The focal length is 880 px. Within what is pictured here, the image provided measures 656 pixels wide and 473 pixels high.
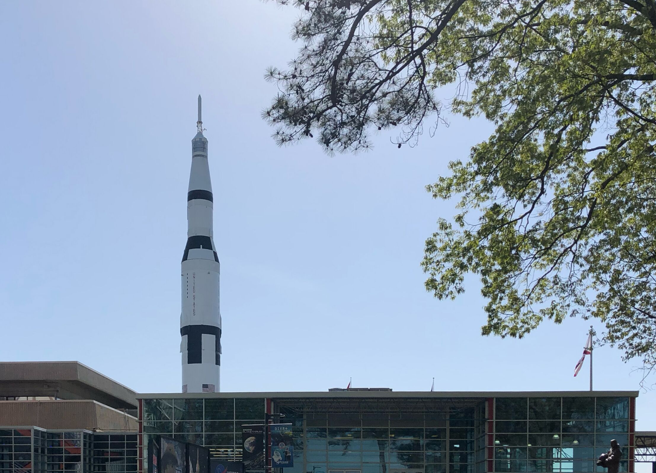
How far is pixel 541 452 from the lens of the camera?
43208mm

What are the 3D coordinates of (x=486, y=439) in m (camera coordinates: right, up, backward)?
(7.75, -9.98, -43.62)

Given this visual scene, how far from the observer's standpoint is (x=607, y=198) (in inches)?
755

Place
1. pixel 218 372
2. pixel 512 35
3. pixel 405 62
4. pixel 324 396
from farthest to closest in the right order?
pixel 218 372 → pixel 324 396 → pixel 512 35 → pixel 405 62

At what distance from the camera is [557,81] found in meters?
17.0

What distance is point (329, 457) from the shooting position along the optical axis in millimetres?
47688

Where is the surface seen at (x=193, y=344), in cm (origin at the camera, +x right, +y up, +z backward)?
(-955, -768, -6213)

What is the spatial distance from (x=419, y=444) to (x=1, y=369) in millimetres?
28657

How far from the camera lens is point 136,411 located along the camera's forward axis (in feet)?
258

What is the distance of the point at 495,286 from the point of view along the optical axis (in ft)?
65.9

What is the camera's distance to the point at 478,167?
63.4 ft

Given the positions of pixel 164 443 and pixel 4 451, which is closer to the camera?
pixel 164 443

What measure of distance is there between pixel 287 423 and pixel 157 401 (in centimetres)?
1133

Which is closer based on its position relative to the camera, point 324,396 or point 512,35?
point 512,35

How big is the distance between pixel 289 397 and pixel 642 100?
89.4 feet

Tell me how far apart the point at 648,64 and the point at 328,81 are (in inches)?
265

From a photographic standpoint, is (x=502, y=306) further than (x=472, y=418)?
No

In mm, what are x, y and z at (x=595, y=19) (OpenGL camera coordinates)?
(4971, 4034, -16728)

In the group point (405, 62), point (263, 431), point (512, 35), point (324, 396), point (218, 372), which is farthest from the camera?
point (218, 372)

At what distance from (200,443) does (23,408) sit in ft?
36.9

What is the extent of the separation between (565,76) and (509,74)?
5.46 ft

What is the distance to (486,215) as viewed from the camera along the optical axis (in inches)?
766

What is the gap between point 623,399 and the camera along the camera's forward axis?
43.1m
